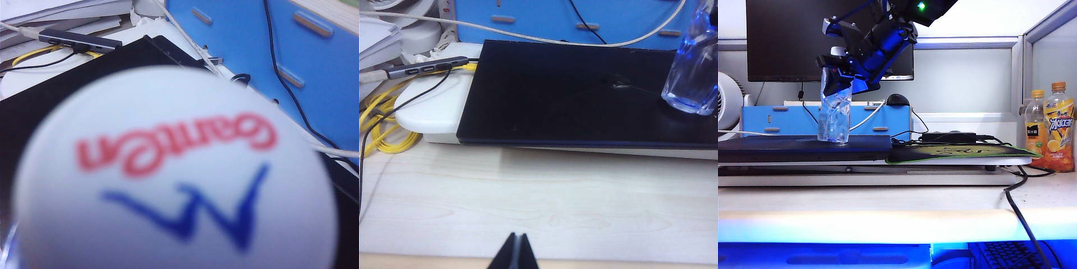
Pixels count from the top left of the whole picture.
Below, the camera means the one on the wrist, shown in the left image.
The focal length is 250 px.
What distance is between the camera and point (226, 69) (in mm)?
350

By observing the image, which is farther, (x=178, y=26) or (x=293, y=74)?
(x=178, y=26)

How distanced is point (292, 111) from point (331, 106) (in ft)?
0.146

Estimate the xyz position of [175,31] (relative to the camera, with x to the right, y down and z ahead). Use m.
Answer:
(-0.011, -0.163, 0.409)

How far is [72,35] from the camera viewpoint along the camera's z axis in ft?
1.170

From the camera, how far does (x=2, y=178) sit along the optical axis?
0.217m

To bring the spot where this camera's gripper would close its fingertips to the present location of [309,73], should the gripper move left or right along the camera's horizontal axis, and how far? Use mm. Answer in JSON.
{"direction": "right", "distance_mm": 138}

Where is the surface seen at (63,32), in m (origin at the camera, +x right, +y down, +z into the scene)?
(-0.167, -0.142, 0.361)

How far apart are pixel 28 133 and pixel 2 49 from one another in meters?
0.216

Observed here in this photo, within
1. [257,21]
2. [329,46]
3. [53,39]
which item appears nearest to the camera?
[329,46]

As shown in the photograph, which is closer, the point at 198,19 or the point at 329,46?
the point at 329,46

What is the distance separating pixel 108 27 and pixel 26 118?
0.298 meters

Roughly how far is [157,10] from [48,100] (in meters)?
0.303

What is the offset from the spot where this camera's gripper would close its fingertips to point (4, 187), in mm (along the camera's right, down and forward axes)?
(-140, 8, 117)

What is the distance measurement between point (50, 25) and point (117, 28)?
0.121m

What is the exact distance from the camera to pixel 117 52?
0.323m

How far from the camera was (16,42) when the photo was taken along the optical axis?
380mm

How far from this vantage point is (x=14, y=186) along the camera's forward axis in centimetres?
21.5

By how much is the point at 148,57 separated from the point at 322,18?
192 mm

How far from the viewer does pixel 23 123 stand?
252mm

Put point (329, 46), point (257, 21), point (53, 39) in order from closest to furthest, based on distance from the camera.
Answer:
point (329, 46) → point (257, 21) → point (53, 39)

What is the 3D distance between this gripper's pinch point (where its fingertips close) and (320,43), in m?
0.233

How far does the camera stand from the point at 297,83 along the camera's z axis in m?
0.276

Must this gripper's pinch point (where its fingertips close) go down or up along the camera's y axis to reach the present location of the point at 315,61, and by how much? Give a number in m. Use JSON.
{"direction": "up", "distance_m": 0.107}

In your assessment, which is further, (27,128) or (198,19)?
(198,19)

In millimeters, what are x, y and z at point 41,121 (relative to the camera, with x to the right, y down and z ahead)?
(-141, -12, 255)

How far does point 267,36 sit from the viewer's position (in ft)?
0.922
